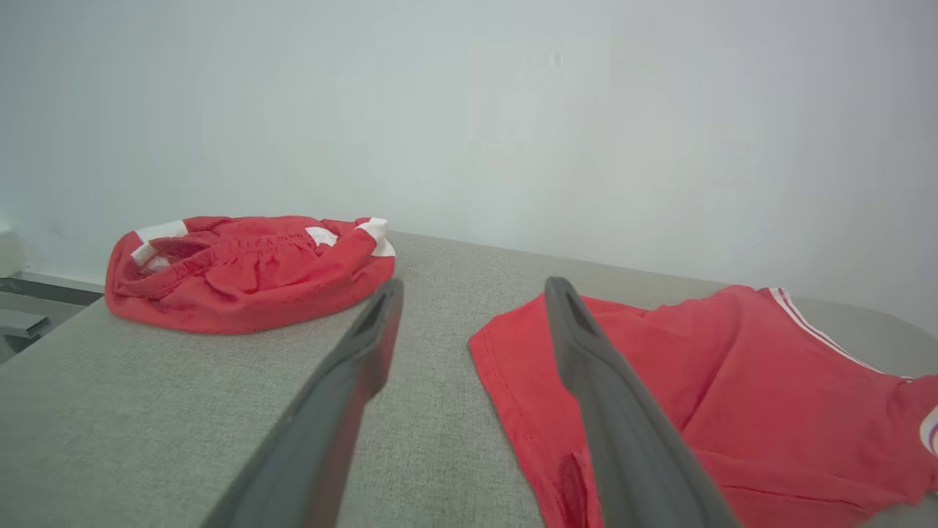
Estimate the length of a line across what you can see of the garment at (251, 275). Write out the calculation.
Real size ~ 24.3 cm
Endpoints: (107, 275), (391, 275)
Apparent size = 391 - 107 = 284 px
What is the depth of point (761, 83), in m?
0.527
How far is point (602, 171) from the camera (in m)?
0.586
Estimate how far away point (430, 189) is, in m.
0.599
